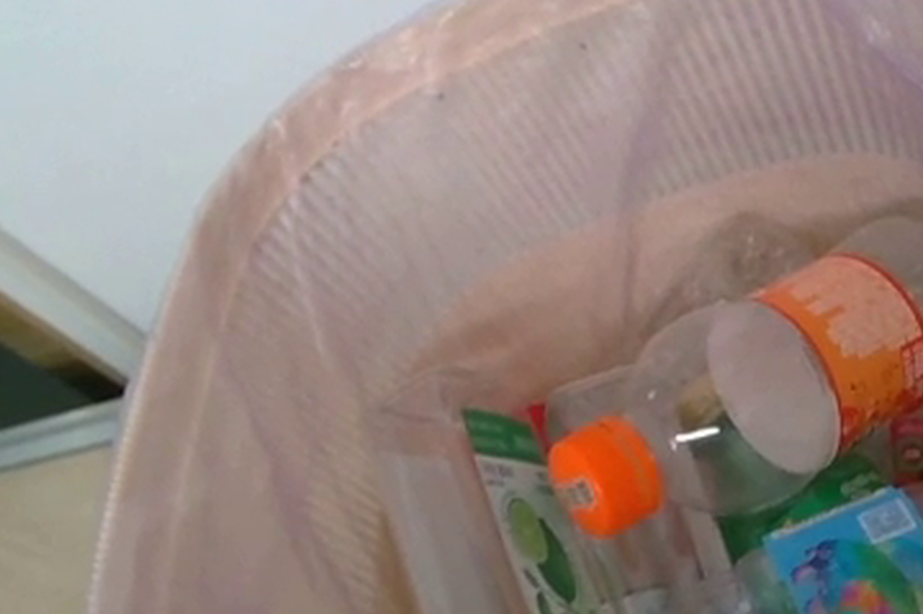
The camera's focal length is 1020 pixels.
Input: If you subtract the horizontal image position of the orange cap near x=602, y=468 from that of the bottle near x=767, y=381, measured from the left edge, is the result positive?
Output: Yes.
Input: To put a marker next to the bottle near x=767, y=381 on the side farthest from the orange cap near x=602, y=468, should it go on the right or left of the bottle near x=767, y=381 in the photo?
Output: Right.
